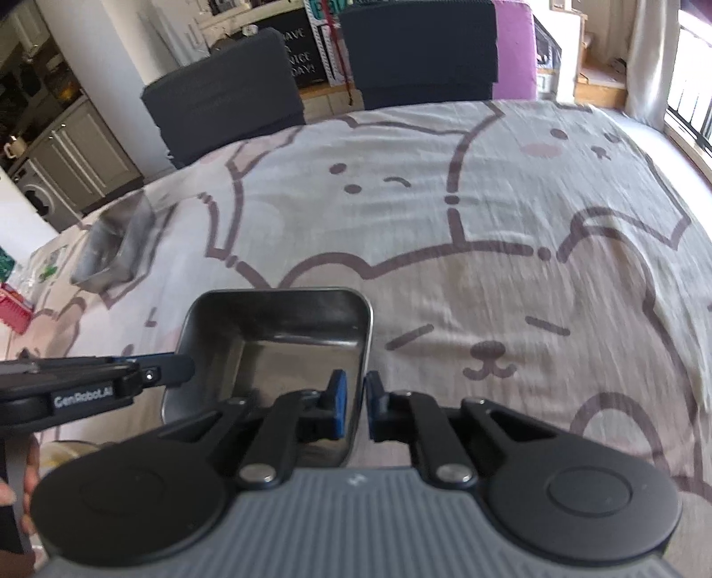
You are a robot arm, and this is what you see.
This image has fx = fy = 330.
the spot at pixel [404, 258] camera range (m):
0.267
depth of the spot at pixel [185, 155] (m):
0.769
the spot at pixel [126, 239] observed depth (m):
0.308
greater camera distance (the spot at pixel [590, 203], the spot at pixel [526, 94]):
spot at pixel [526, 94]
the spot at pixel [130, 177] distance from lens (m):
1.943
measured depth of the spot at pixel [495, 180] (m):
0.292
